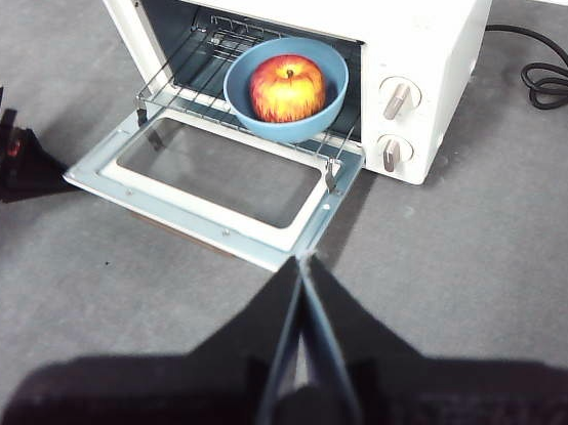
distance camera to the apple @ (288, 87) ... 0.422 metres.
width of the apple @ (288, 87) in scene ... 0.072 metres.
